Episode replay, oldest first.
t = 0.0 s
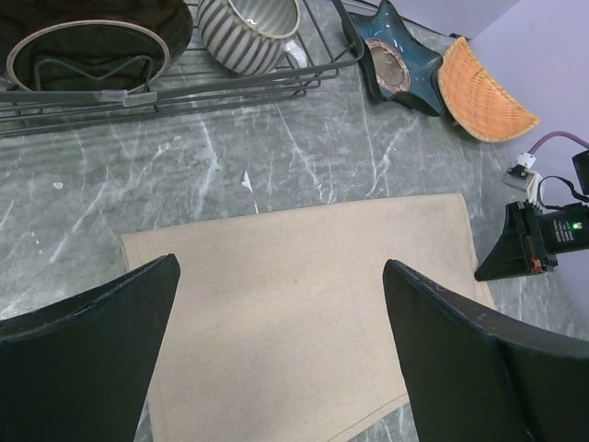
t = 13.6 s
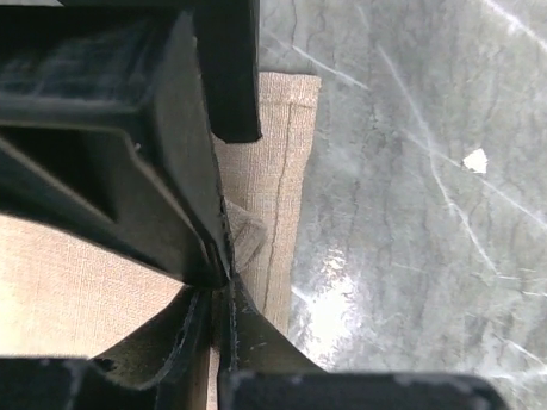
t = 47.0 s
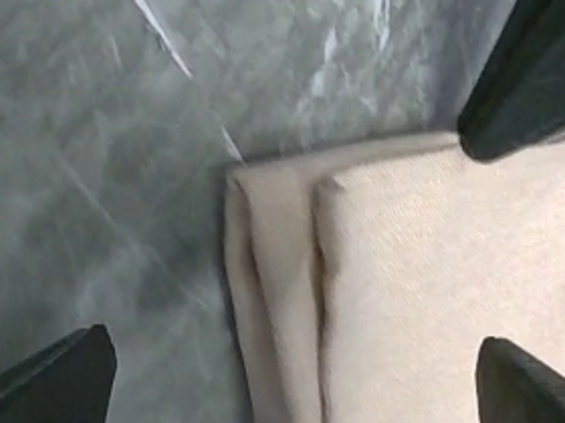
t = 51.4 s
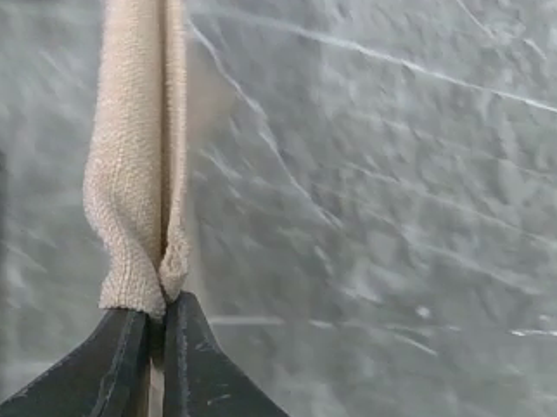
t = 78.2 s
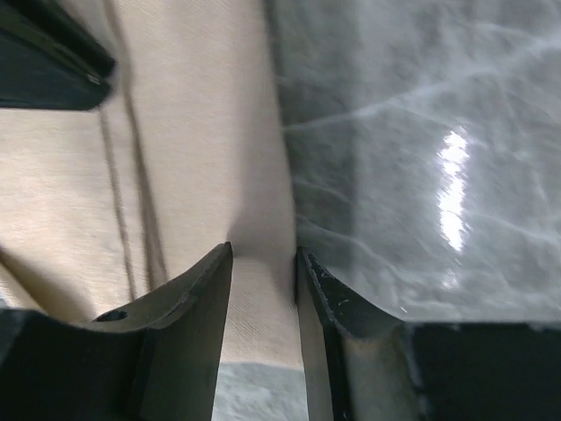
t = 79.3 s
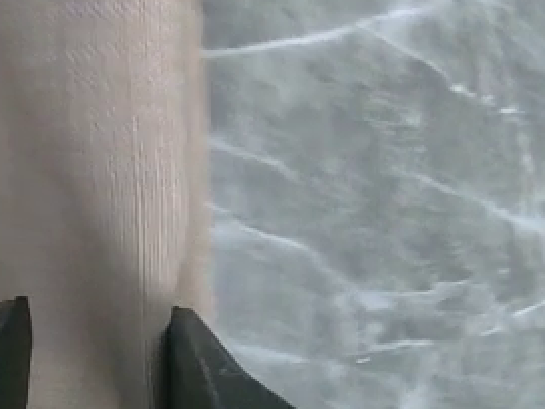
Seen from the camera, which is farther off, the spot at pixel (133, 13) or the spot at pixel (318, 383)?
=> spot at pixel (318, 383)
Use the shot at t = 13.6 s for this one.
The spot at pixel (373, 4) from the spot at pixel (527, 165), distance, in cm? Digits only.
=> 8.3
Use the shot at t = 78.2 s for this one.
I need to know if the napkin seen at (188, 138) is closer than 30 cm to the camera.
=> Yep.
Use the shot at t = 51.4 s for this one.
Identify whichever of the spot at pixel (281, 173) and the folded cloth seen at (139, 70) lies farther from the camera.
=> spot at pixel (281, 173)
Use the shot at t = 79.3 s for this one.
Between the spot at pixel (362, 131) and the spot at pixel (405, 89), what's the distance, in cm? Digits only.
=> 1.5
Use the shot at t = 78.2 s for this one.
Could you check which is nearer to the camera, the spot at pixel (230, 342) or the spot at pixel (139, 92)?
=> spot at pixel (139, 92)
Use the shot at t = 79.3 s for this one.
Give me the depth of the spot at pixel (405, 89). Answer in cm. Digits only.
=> 20.6
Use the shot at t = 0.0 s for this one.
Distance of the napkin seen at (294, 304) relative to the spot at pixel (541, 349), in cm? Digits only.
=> 33.0
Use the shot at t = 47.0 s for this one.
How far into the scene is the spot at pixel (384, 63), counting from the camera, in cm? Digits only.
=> 22.4
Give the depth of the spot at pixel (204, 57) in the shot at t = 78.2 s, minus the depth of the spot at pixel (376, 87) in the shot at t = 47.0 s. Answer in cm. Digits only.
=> -9.0
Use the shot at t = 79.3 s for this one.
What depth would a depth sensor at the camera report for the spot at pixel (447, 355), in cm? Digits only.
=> 22.6
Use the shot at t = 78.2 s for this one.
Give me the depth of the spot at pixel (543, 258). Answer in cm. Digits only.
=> 13.1
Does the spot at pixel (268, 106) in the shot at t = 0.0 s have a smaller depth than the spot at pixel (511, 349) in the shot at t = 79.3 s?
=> Nope.
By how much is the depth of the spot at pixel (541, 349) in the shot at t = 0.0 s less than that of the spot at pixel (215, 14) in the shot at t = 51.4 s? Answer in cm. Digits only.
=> 40.4
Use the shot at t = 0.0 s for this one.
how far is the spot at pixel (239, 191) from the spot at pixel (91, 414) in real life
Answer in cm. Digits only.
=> 31.3
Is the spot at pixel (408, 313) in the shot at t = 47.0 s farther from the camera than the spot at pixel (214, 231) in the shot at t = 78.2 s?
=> Yep.
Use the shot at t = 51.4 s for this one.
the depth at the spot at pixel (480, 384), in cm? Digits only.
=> 36.8
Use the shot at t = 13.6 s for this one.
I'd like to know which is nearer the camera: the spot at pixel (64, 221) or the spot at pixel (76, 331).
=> spot at pixel (64, 221)
